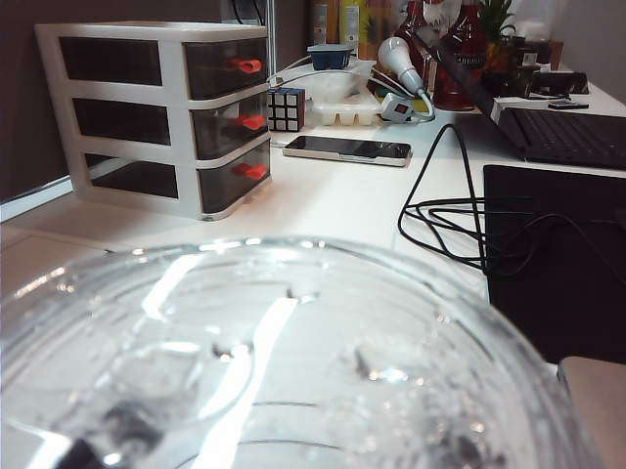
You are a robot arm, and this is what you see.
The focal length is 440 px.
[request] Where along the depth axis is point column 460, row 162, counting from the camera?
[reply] ~570 mm.
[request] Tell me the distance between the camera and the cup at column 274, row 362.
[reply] ~242 mm.
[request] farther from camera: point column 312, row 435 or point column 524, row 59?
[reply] Point column 524, row 59.
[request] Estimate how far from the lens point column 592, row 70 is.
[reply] ~1764 mm.
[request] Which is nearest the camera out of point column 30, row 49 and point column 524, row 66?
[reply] Point column 30, row 49.
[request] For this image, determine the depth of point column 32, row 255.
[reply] ~339 mm.
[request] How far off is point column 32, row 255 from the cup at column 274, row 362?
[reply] ~223 mm.
